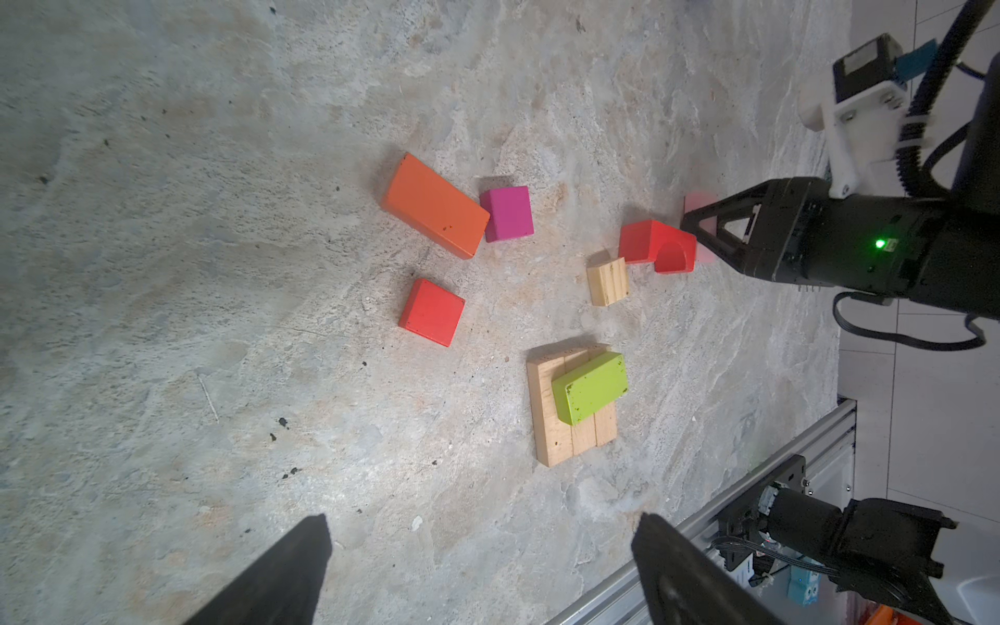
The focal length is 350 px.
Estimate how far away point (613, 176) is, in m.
0.288
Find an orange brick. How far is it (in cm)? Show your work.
Position in the image: (422, 198)
Opposite edges: (392, 178), (483, 236)
Apparent size = sqrt((483 - 392)^2 + (236 - 178)^2) = 108 px
Actual size ≈ 6.0 cm
Depth = focal length * actual size / apparent size = 350 * 6.0 / 108 = 19.4 cm
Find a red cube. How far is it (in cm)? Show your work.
Position in the image: (432, 313)
Opposite edges: (408, 300), (458, 322)
Apparent size = sqrt((458 - 408)^2 + (322 - 300)^2) = 55 px
Actual size ≈ 3.2 cm
Depth = focal length * actual size / apparent size = 350 * 3.2 / 55 = 20.4 cm
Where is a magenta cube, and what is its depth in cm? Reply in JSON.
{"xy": [508, 202], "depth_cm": 22.4}
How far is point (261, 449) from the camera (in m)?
0.182
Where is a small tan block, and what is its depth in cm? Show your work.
Position in the image: (605, 276)
Opposite edges: (589, 285), (628, 279)
Apparent size = sqrt((628 - 589)^2 + (285 - 279)^2) = 39 px
Actual size ≈ 3.3 cm
Depth = focal length * actual size / apparent size = 350 * 3.3 / 39 = 29.6 cm
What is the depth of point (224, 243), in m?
0.168
